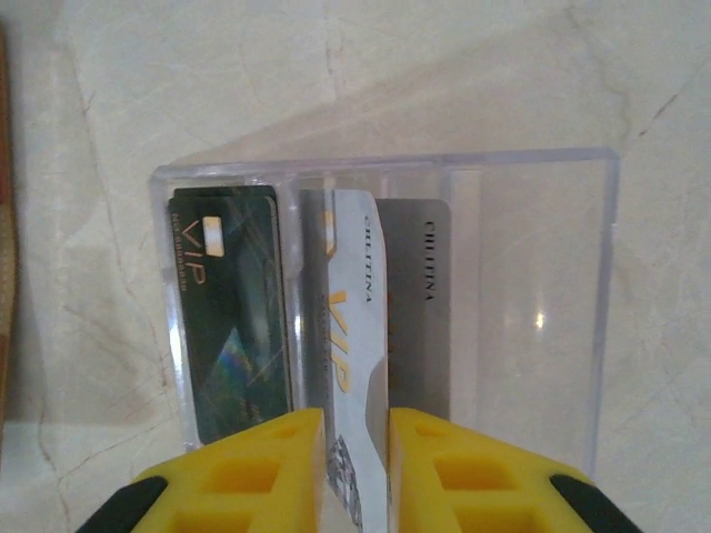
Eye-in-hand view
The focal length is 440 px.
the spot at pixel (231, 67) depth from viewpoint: 0.139 metres
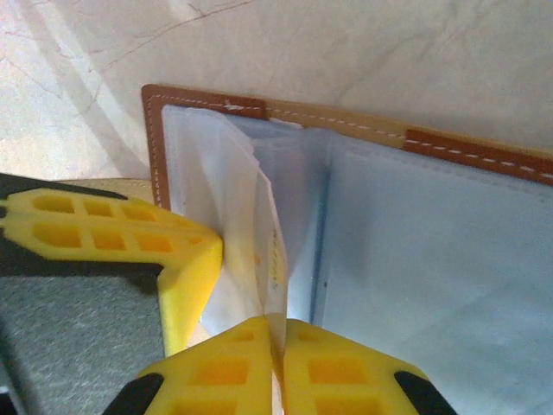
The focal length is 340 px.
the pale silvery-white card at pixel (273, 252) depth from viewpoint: 0.088 metres
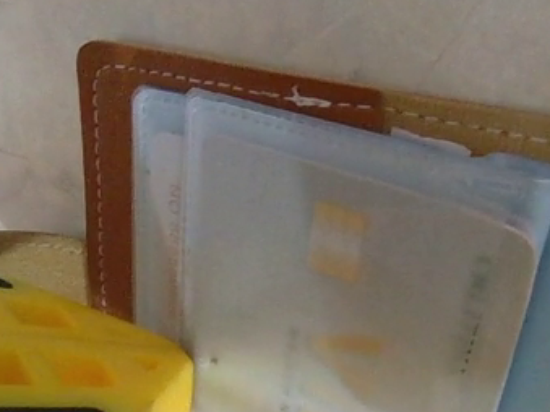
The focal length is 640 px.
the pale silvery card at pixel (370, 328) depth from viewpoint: 0.096 metres
